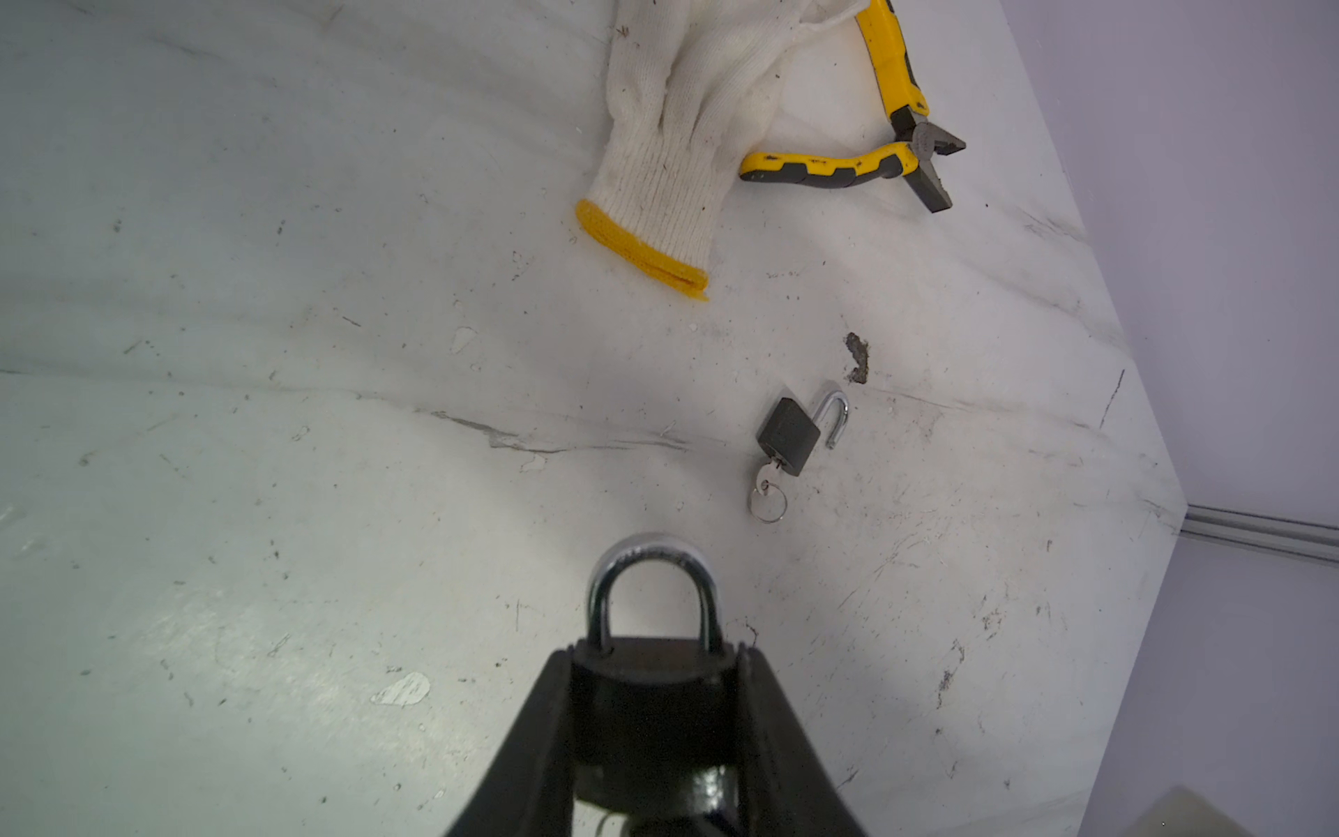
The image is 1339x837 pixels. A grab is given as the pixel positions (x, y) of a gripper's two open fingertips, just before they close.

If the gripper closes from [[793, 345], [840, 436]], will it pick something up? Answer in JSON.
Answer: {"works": false, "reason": "misses"}

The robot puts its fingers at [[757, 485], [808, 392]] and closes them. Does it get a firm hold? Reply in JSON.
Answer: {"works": true}

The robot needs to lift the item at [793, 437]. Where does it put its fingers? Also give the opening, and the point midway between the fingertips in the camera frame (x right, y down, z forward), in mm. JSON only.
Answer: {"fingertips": [[753, 407], [810, 465]], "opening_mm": 54, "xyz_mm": [70, 13, 262]}

